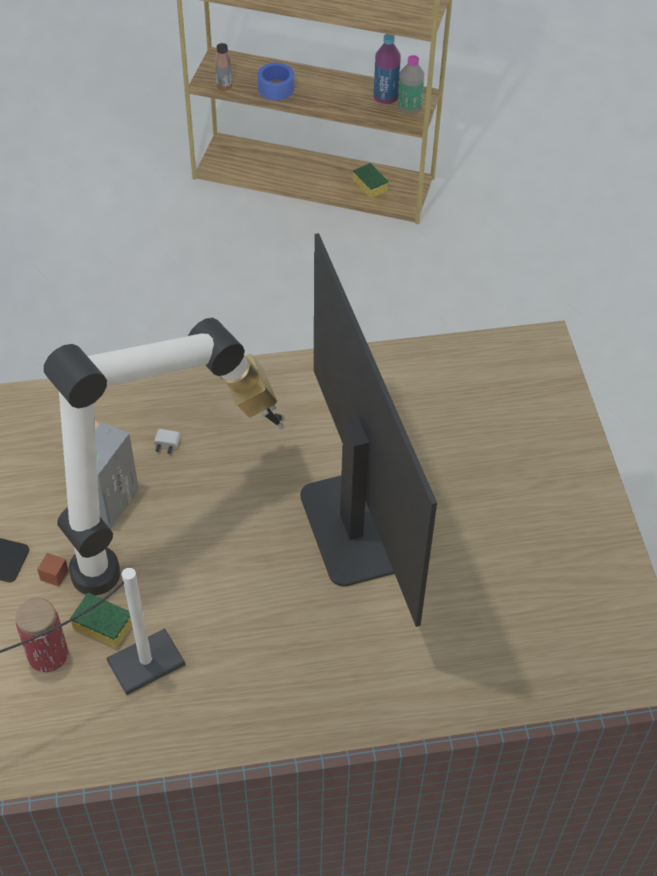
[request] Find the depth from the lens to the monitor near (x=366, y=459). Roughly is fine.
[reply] 2.2 m.
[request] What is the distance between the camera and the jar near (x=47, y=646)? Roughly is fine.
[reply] 2.1 m.
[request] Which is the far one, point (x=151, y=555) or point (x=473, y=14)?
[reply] Point (x=473, y=14).
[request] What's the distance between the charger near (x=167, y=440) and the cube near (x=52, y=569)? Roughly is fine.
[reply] 0.3 m.
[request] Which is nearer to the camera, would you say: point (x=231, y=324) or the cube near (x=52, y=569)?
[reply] The cube near (x=52, y=569).
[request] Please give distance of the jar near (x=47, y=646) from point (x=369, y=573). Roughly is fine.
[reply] 0.5 m.
